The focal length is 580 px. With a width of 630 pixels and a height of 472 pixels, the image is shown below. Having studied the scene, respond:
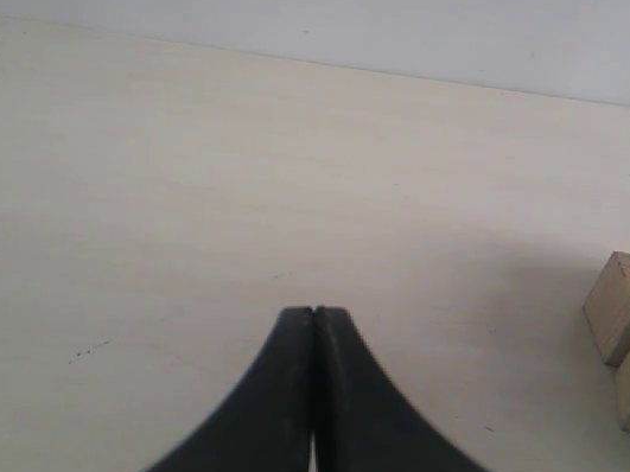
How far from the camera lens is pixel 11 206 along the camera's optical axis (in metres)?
0.41

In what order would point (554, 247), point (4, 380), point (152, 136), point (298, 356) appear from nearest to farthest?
point (298, 356) < point (4, 380) < point (554, 247) < point (152, 136)

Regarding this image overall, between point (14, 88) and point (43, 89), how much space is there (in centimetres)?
2.4

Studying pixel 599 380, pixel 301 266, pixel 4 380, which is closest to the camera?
pixel 4 380

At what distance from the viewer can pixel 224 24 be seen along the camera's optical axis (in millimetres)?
651

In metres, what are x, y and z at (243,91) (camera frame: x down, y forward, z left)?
(-0.148, 0.589, 0.073)

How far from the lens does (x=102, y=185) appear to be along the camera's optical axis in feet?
1.45

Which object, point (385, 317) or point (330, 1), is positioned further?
point (330, 1)

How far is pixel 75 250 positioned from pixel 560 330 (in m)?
0.32

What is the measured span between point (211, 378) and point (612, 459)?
0.21m

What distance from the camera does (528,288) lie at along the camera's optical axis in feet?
1.34

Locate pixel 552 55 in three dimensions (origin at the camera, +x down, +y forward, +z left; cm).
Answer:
(-20.5, 65.4, -26.8)

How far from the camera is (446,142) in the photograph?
55.8 centimetres

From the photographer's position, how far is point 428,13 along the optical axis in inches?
24.78

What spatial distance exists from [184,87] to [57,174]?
0.605 ft

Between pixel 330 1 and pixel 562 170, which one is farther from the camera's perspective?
pixel 330 1

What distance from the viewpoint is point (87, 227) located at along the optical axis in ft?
1.32

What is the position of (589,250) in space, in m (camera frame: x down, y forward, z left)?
(0.011, 0.450, -0.208)

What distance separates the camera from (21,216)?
1.322 ft

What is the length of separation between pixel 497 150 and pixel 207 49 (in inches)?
13.58

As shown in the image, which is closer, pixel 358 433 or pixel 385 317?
pixel 358 433

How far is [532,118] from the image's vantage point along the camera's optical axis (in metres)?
0.62

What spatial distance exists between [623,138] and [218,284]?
0.47 metres
